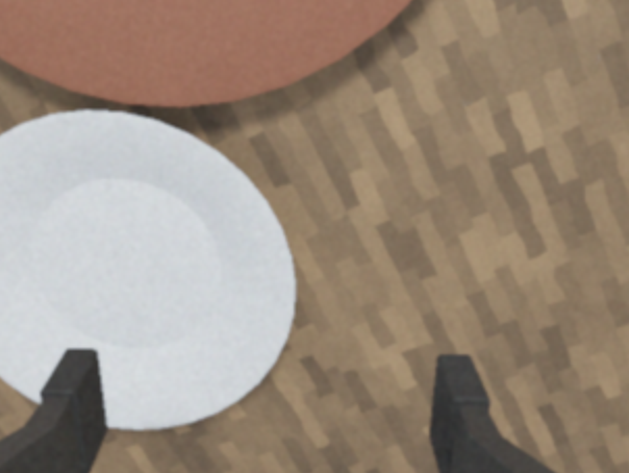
[INFO] depth reading for the spot at column 471, row 9 (cm): 23.1
[INFO] the spot at column 600, row 424 camera depth (cm): 32.4
[INFO] the plate at column 117, row 265 z-depth (cm): 28.0
[INFO] distance the spot at column 32, row 355 to the plate at column 117, row 265 (cm): 6.5
[INFO] the spot at column 236, row 386 distance from viewpoint (cm): 29.1
[INFO] the spot at column 375, row 123 camera depth (cm): 25.2
[INFO] the spot at column 155, row 332 distance from lens (cm): 29.7
